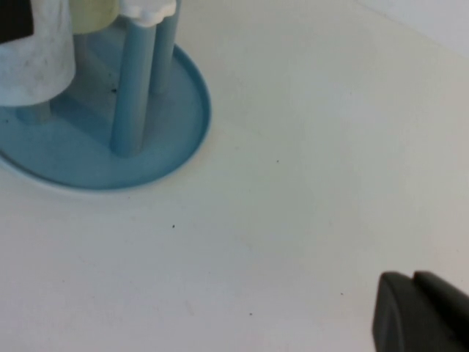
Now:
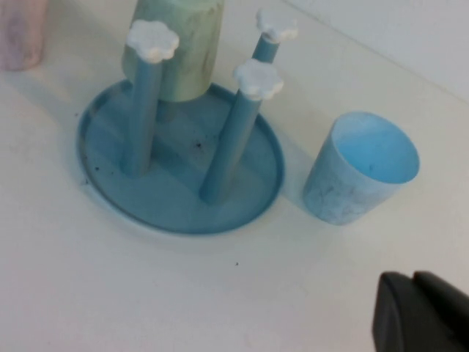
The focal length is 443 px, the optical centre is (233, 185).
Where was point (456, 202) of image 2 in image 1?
[399, 136]
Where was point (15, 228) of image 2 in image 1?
out of view
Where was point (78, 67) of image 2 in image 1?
out of view
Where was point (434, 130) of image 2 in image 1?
[374, 62]
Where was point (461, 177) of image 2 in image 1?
[403, 109]
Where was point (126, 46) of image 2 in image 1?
out of view
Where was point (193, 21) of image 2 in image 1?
out of view
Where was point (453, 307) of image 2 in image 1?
on the gripper
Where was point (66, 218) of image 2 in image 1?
out of view
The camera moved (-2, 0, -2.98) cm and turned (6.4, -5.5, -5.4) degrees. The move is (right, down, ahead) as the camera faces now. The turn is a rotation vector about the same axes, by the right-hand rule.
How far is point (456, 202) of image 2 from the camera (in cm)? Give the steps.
Match in image 1: (399, 136)
Lens distortion: small
Corrected for the turn = (399, 136) rotated by (-6.4, 5.5, 5.4) degrees = (450, 203)
Disparity in x = 450 - 456 = -6 px, too small to triangulate
Depth by eye ~ 47.5 cm
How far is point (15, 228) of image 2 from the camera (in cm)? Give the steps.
Match in image 1: out of view, so can't triangulate
Depth by eye ~ 32.5 cm
